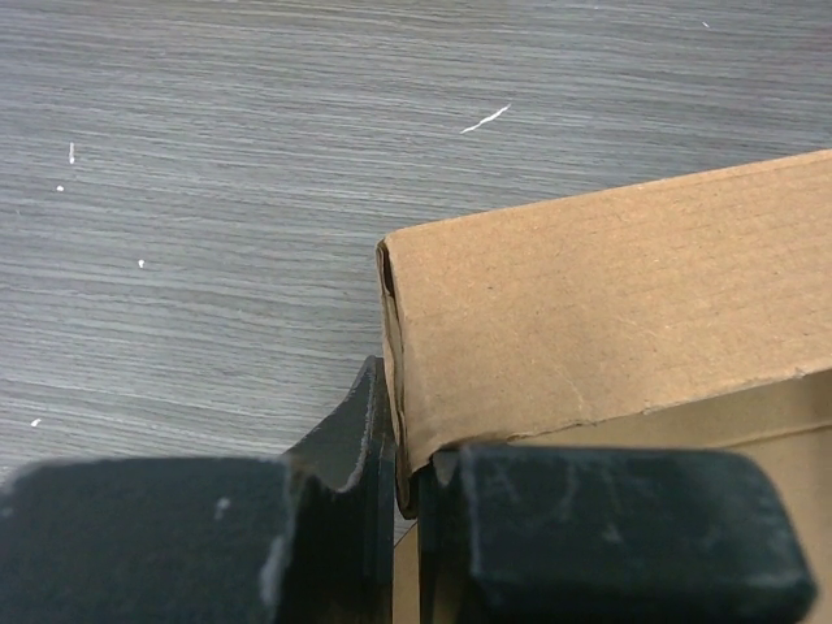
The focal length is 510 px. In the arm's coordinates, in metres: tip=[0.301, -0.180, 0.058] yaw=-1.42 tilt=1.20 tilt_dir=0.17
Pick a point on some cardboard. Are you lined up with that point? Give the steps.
Cardboard: pixel (657, 312)
Going straight down, the gripper lands at: (405, 377)
Offset right in the image ≈ 0.051 m
Offset up in the image ≈ 0.000 m
Image right, in the arm's axes = (cos(yaw), sin(yaw)) = (cos(-1.42), sin(-1.42)) = (0.150, -0.989)
Image up, in the arm's axes = (-sin(yaw), cos(yaw)) = (0.989, 0.150)
Move = offset right · image right + offset up · image up = 0.051 · (0.150, -0.989) + 0.000 · (0.989, 0.150) = (0.008, -0.050) m
Target = tip + move = (0.301, -0.180) + (0.008, -0.050) = (0.309, -0.230) m
Distance to move = √(0.008² + (-0.050)²) = 0.051 m
Lined up (within 0.02 m)? 0.051 ≥ 0.02, so no
